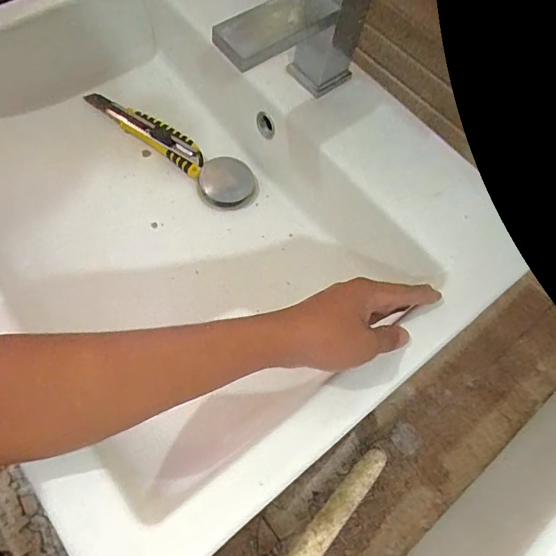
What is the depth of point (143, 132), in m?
0.53
